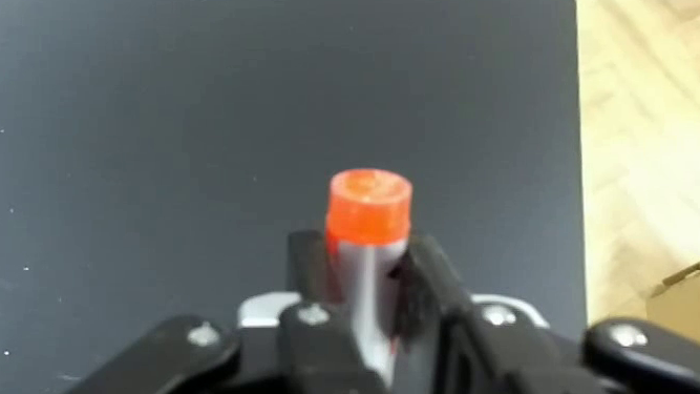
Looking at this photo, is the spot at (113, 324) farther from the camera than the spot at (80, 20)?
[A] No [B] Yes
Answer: A
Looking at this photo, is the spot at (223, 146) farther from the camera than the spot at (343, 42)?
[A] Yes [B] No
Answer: B
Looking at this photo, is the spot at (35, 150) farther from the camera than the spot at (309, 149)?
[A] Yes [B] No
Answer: B
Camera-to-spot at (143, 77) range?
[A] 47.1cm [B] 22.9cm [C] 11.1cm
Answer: A
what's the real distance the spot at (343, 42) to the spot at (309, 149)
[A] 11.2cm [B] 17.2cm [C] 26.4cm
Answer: A
